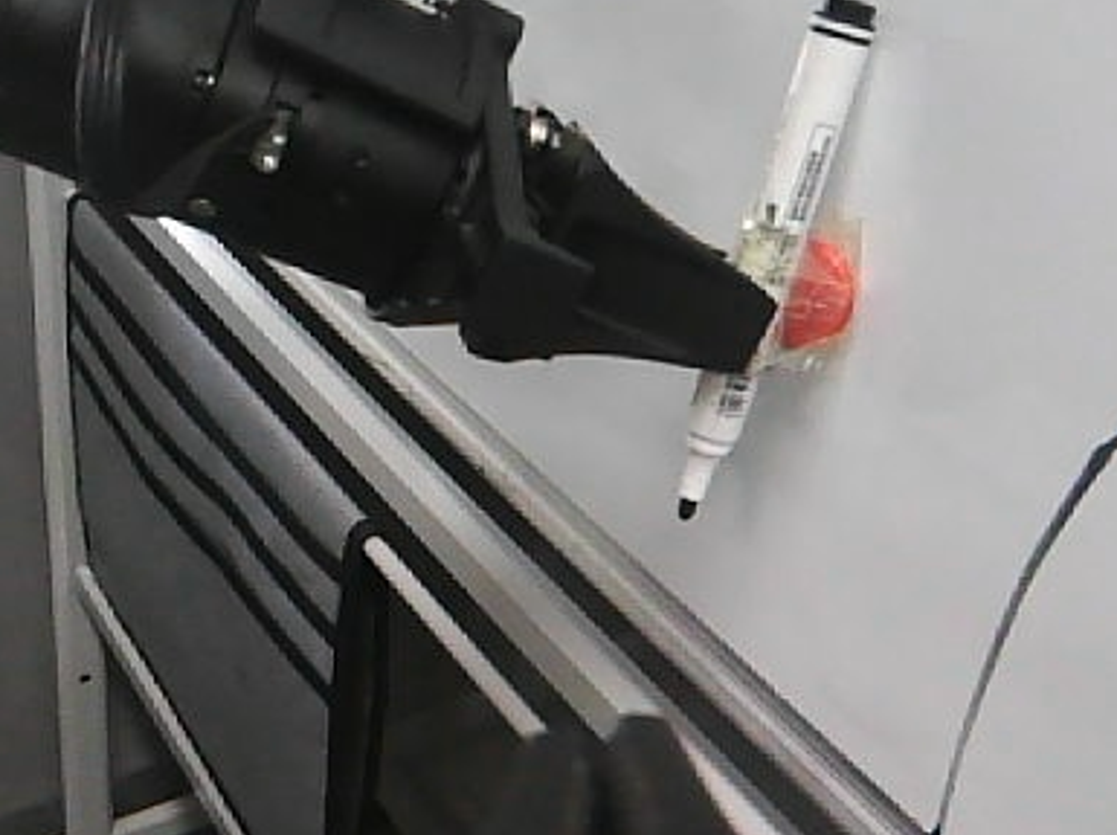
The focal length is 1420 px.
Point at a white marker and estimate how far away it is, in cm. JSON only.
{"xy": [837, 47], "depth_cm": 33.7}
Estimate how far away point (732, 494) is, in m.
0.410
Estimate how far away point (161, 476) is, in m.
0.827
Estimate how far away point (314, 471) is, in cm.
65.7
